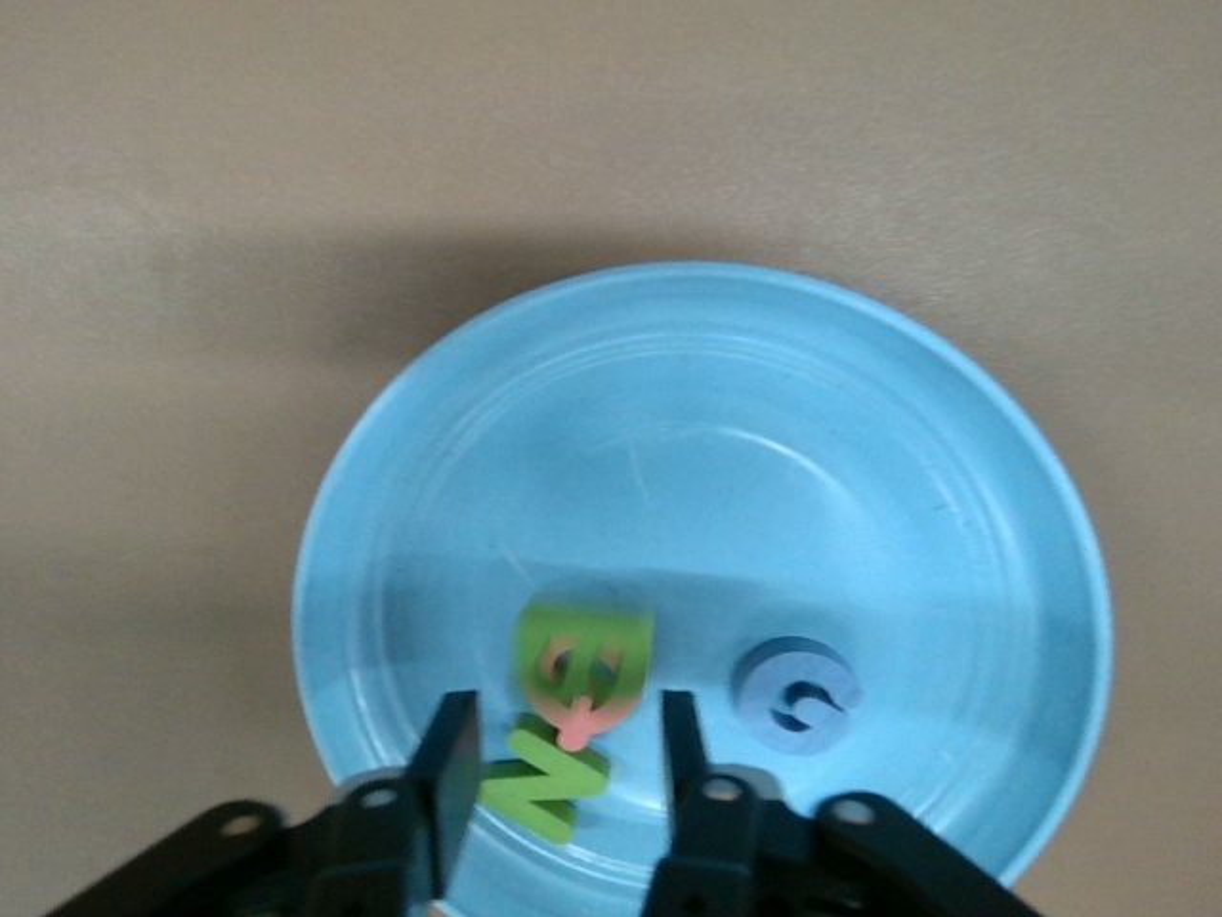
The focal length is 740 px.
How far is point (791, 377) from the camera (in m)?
0.18
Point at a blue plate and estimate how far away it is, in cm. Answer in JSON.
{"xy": [736, 449], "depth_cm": 18.7}
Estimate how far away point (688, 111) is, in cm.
17.4
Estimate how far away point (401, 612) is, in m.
0.20
